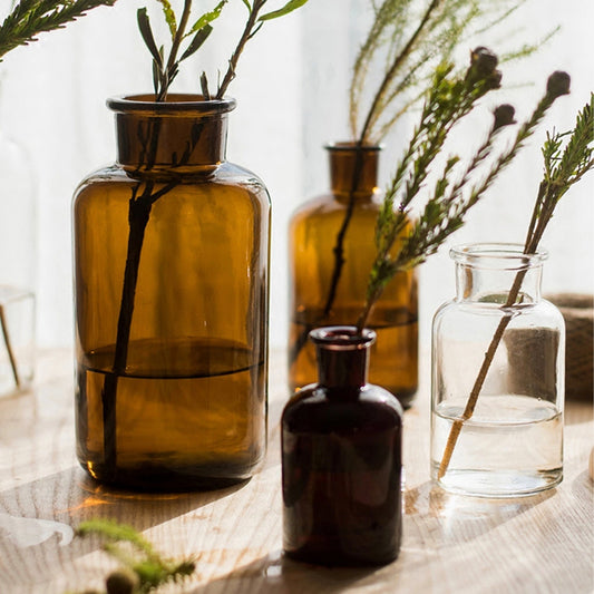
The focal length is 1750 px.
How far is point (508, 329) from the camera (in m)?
0.928
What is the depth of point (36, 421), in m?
1.065
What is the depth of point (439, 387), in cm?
94.2
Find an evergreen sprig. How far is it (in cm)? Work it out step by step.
Position in the image: (544, 208)
Edge pixels: (440, 476), (591, 95)
Span in the image = sqrt((591 - 440)^2 + (476 - 95)^2) = 410 px
True span ≈ 20.7 cm
Depth = focal length * true span / span in the image = 1750 * 20.7 / 410 = 88.4 cm
